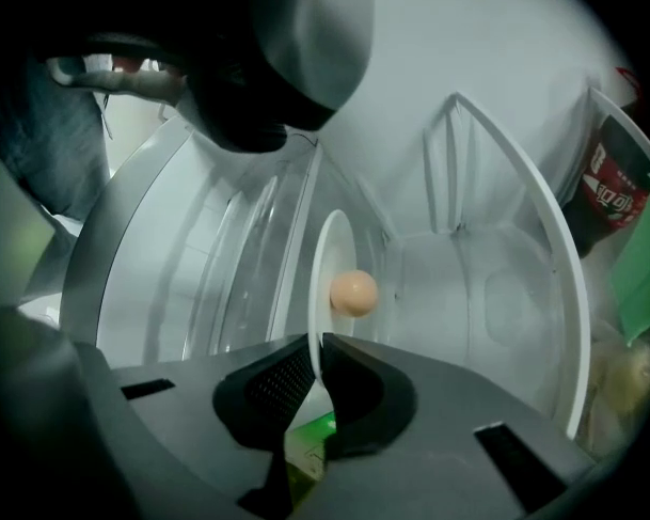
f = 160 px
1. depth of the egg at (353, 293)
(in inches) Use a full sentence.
From the viewpoint of this photo, the egg at (353, 293) is 5.0 inches away.
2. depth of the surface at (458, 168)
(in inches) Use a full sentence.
From the viewpoint of this photo, the surface at (458, 168) is 6.3 inches away.
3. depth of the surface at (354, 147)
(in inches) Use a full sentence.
From the viewpoint of this photo, the surface at (354, 147) is 7.0 inches away.
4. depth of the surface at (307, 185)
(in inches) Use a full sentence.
From the viewpoint of this photo, the surface at (307, 185) is 6.0 inches away.
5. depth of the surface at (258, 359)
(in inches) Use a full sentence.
From the viewpoint of this photo, the surface at (258, 359) is 2.7 inches away.
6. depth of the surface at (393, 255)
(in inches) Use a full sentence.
From the viewpoint of this photo, the surface at (393, 255) is 13.9 inches away.
